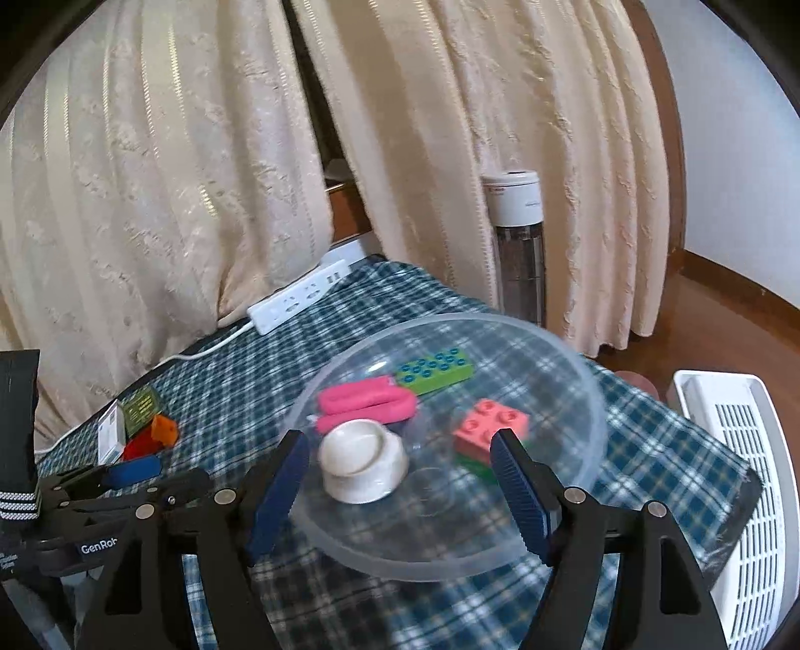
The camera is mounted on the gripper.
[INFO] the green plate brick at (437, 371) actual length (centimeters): 6
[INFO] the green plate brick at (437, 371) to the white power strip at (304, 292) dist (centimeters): 31
